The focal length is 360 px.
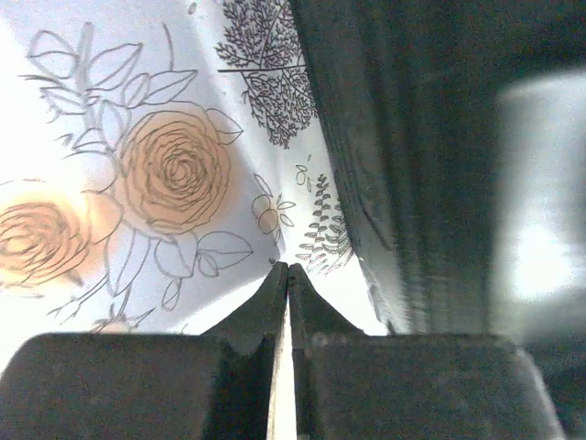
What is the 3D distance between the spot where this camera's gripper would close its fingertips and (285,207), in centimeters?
2.6

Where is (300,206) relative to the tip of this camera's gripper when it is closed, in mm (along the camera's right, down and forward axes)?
(6, -26, 8)

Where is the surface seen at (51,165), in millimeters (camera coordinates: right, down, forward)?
(-58, -14, 84)

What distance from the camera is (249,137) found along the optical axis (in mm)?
128

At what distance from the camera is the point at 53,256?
0.290ft

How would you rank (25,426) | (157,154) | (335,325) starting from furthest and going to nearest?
(157,154) > (335,325) > (25,426)

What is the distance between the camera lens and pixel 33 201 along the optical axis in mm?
83

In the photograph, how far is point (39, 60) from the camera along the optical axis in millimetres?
79

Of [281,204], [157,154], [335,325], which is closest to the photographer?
[335,325]

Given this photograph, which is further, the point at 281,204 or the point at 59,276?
the point at 281,204

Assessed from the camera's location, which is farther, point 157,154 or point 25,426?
point 157,154

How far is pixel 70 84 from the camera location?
8.4 centimetres

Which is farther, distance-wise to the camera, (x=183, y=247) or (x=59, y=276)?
(x=183, y=247)

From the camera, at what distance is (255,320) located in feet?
0.28

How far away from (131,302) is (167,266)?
0.048ft

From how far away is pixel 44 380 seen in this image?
0.03 metres

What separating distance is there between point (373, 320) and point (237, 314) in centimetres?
15.9

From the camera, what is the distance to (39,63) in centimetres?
7.9

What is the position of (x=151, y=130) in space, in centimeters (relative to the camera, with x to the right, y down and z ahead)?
(-4.1, -2.7, 10.1)

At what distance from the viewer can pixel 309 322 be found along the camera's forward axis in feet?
0.28

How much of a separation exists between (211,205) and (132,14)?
0.193ft

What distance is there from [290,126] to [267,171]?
0.02 metres

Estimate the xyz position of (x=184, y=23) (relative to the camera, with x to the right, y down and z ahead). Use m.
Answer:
(-0.032, -0.058, 0.101)

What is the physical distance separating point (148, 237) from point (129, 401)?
8.3 cm

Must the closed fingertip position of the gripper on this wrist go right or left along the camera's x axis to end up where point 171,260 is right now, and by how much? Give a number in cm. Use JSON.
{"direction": "left", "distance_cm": 3.6}

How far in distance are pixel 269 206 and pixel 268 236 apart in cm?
1.3
